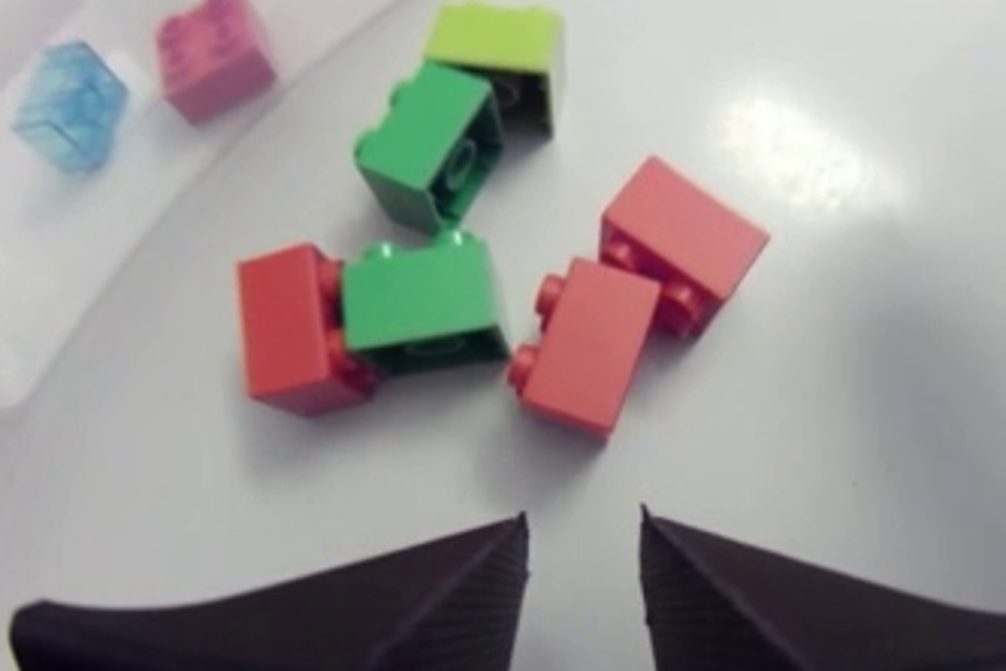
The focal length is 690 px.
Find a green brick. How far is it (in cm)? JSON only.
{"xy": [418, 294], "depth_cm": 13.7}
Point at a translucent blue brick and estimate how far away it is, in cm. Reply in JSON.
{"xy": [77, 95], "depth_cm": 16.1}
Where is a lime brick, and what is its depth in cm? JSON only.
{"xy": [493, 40], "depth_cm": 15.2}
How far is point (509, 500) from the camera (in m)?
0.158
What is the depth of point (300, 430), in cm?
16.1
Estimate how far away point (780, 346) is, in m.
0.166
